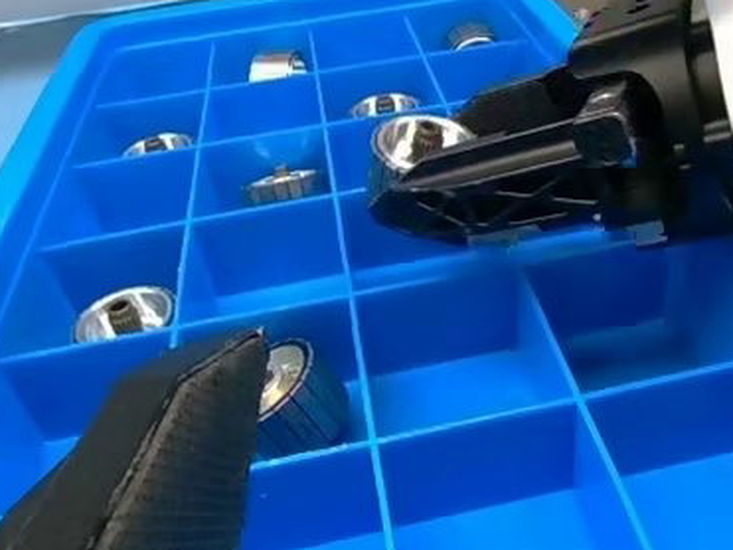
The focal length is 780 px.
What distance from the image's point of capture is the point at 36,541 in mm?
66

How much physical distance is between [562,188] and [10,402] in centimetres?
15.7

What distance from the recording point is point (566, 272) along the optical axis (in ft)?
0.796

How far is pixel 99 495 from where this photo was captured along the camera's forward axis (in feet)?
0.227

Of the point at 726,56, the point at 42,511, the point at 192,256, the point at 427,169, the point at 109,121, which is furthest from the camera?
the point at 109,121

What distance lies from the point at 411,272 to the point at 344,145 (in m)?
0.060

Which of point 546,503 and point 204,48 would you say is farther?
point 204,48

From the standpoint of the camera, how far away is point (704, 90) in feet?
0.560

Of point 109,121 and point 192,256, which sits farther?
point 109,121

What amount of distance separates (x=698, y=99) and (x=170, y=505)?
0.485 ft

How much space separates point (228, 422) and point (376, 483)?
117mm

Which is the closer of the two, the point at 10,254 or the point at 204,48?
the point at 10,254

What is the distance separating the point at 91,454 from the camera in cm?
7.5

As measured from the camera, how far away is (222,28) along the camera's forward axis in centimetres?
38.3

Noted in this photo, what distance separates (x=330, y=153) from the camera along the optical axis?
297 millimetres

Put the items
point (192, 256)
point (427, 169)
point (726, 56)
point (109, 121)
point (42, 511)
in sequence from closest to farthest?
point (42, 511) → point (726, 56) → point (427, 169) → point (192, 256) → point (109, 121)

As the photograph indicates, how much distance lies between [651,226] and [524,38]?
175 millimetres

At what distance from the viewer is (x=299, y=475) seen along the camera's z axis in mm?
196

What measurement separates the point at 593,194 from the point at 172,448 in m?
0.145

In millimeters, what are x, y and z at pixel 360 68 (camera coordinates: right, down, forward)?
(-2, -87, 329)

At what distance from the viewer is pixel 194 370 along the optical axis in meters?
0.086

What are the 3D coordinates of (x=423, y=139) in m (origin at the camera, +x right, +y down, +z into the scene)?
(0.017, -0.040, 0.228)

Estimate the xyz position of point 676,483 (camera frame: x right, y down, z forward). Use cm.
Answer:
(8.8, 5.9, 21.6)
